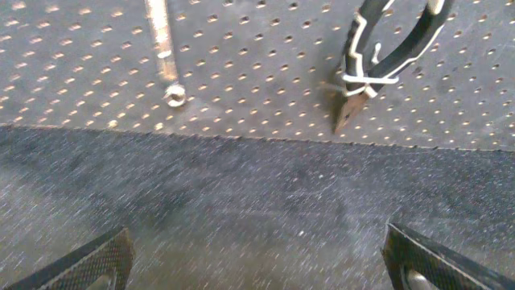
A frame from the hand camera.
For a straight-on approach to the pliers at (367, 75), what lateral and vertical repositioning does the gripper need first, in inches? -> 3 inches to the right, then 1 inch up
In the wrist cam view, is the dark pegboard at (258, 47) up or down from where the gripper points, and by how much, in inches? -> 2 inches up
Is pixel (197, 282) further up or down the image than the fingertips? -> down
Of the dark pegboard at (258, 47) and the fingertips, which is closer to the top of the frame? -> the dark pegboard at (258, 47)
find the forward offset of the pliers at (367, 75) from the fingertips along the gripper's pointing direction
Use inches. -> ~6 inches
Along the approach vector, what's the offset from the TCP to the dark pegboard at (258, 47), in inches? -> ~7 inches
